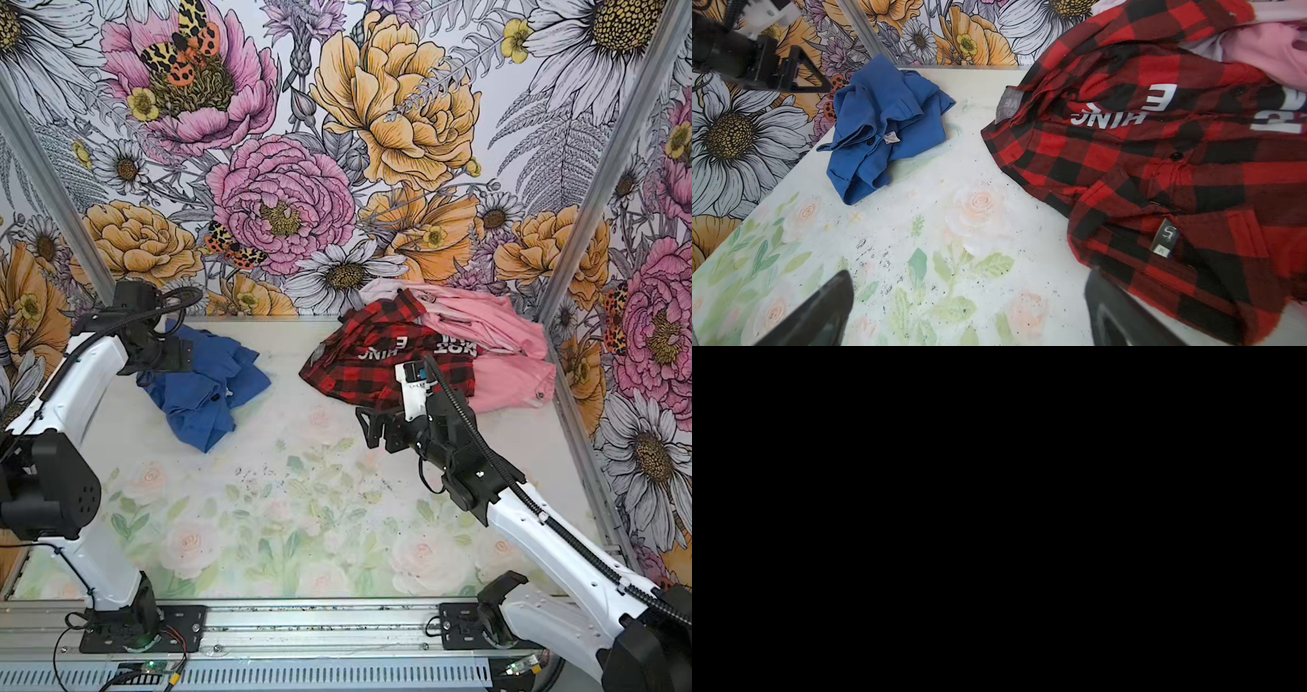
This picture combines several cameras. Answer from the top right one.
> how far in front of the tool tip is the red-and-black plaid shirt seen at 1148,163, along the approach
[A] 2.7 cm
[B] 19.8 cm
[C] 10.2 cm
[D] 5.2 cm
B
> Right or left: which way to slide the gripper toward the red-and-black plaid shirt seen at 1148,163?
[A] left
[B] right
B
